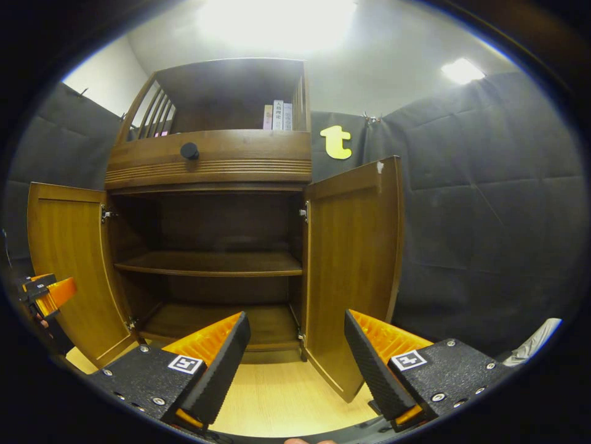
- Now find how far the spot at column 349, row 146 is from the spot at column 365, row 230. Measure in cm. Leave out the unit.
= 115.0
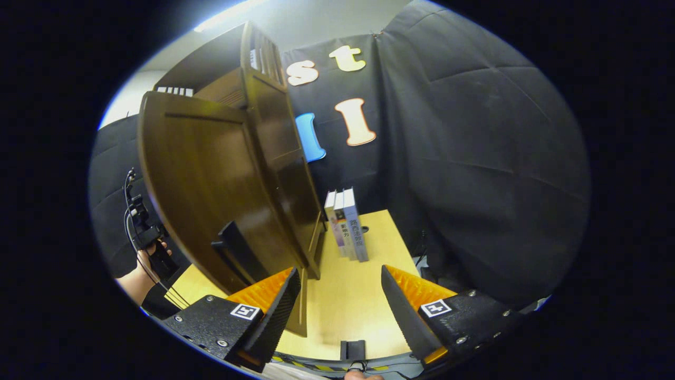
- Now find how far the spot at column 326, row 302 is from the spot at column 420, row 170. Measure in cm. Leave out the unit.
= 68.9
